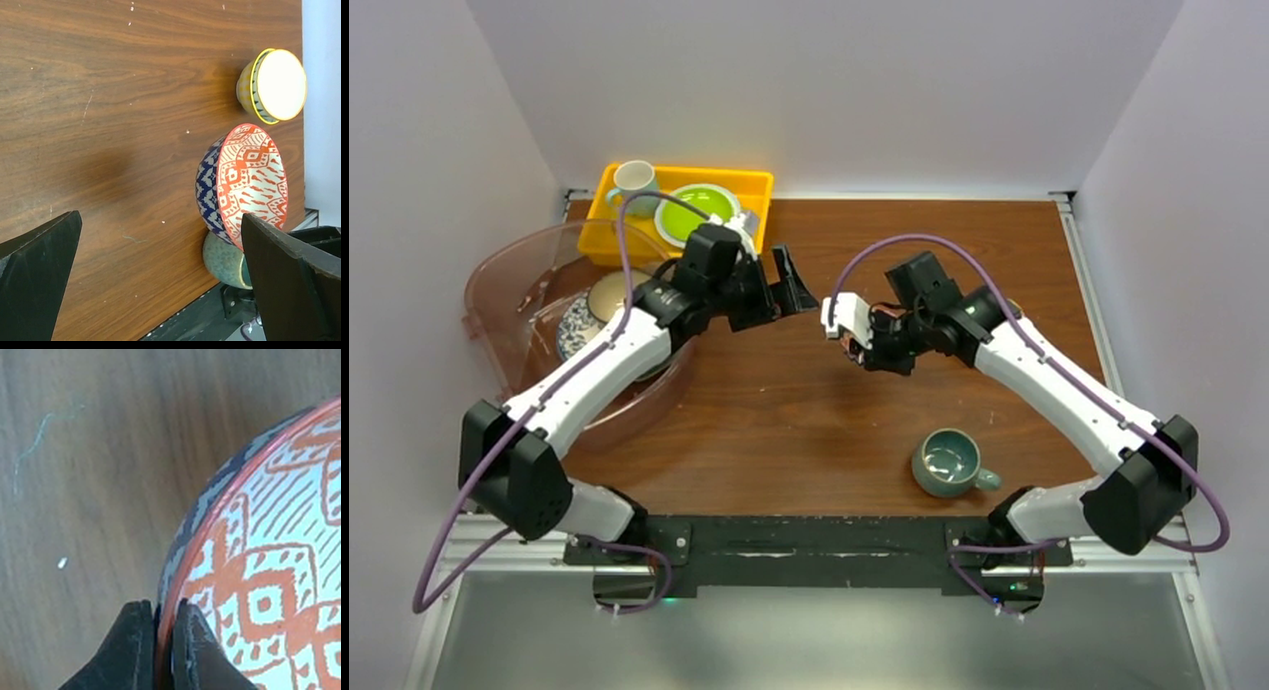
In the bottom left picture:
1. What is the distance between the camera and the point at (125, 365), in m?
0.300 meters, roughly.
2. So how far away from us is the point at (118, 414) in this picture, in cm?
Depth: 30.3 centimeters.
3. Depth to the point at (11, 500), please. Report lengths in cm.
Somewhere near 30.5 centimeters.
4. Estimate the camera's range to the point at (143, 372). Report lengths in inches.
I'd say 11.9 inches.
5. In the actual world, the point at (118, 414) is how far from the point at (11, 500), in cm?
It's about 6.2 centimeters.
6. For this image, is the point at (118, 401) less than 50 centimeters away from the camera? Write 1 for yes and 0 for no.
1
